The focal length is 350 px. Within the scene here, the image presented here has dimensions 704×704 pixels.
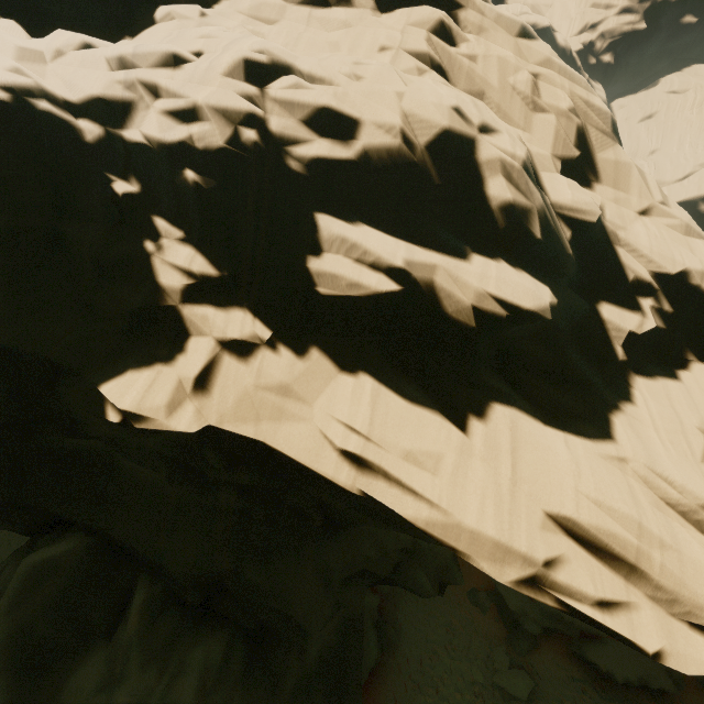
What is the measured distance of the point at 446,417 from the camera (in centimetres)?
781

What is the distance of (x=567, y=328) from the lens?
358 inches

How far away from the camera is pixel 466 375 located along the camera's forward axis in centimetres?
822

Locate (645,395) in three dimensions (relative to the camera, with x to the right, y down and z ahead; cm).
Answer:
(791, 117, 950)

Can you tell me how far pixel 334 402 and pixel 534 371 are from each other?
5080 millimetres

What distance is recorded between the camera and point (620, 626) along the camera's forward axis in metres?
6.63

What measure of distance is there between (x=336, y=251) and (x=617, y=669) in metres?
25.1

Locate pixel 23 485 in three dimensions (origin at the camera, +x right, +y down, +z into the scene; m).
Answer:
(-8.99, 3.66, 9.63)

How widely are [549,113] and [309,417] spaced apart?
11.8m

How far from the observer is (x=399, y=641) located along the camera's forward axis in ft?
58.0

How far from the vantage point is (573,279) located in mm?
10016

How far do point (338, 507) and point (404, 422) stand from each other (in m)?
3.48

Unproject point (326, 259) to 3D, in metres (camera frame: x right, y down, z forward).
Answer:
(-0.56, -2.03, 7.68)

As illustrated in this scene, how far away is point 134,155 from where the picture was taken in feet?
26.7

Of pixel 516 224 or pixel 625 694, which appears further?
pixel 625 694

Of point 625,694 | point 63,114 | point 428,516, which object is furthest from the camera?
point 625,694

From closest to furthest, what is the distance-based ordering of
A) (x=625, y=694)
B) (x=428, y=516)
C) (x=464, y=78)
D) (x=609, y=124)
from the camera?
(x=428, y=516)
(x=464, y=78)
(x=609, y=124)
(x=625, y=694)

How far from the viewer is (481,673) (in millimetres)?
17141

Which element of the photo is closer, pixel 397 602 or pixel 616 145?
pixel 616 145

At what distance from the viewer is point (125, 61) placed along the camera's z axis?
792cm

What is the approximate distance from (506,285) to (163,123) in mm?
8200

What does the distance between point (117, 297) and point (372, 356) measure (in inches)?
233

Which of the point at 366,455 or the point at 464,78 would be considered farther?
the point at 464,78
